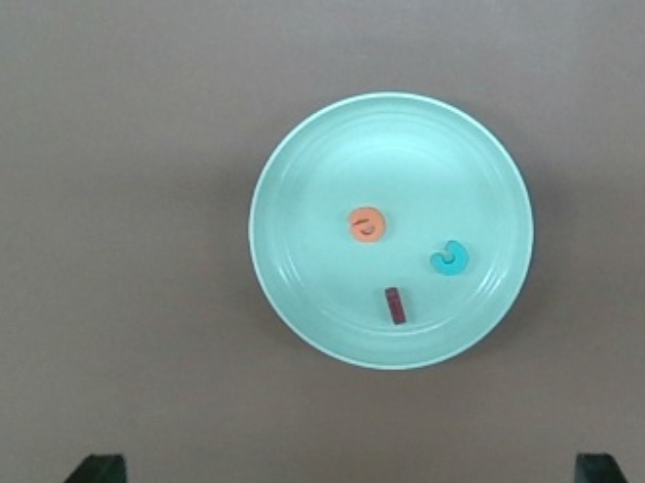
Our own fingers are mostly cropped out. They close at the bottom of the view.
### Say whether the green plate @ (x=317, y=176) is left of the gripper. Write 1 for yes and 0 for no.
1

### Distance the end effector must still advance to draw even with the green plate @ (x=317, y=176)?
0.382 m.

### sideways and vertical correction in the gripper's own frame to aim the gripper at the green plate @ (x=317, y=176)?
Left: 0.050 m; up: 0.034 m.

